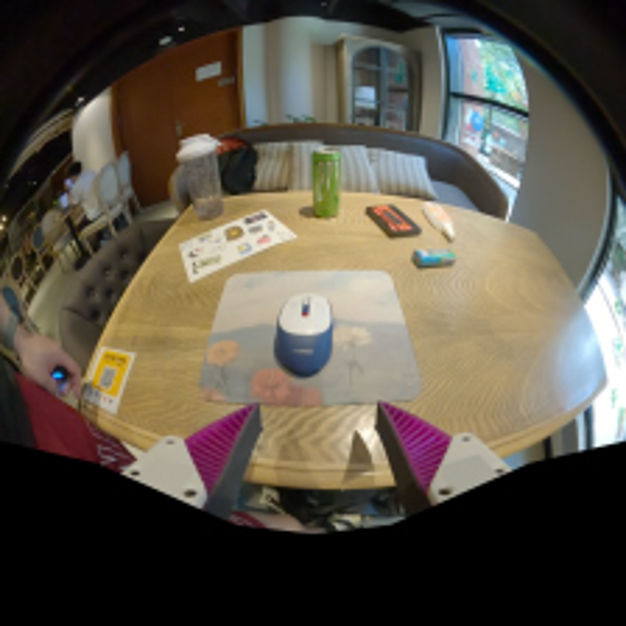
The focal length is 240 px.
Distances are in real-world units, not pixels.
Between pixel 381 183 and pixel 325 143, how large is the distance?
1.632 ft

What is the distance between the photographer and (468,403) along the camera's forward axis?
0.235m

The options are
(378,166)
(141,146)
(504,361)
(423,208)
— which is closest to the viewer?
(504,361)

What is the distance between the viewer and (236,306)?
1.127ft

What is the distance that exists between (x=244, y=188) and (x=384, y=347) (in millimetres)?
1129

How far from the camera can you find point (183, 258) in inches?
17.01

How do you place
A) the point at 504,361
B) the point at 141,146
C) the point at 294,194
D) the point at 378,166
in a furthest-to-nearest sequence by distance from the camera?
the point at 141,146 > the point at 378,166 > the point at 294,194 > the point at 504,361

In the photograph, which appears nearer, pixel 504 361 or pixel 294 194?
pixel 504 361

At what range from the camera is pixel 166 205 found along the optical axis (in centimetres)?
265.8

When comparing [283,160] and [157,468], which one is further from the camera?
[283,160]

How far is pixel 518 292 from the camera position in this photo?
356 mm

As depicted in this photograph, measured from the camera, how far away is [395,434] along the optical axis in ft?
0.353

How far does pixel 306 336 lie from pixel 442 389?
0.175 meters

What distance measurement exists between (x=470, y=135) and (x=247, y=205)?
217.8 centimetres

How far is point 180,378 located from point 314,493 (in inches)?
25.18

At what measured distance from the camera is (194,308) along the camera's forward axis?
1.125 feet

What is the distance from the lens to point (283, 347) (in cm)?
26.3

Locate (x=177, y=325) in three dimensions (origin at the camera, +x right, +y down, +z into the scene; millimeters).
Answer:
(-201, 20, 323)

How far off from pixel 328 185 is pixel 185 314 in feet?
1.169

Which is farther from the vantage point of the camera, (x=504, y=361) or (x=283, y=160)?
(x=283, y=160)

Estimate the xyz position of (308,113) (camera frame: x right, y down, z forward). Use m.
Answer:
(-0.052, -2.246, 2.062)

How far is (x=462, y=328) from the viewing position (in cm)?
30.7

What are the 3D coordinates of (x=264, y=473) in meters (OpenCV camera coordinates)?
(-0.049, 0.160, 0.200)
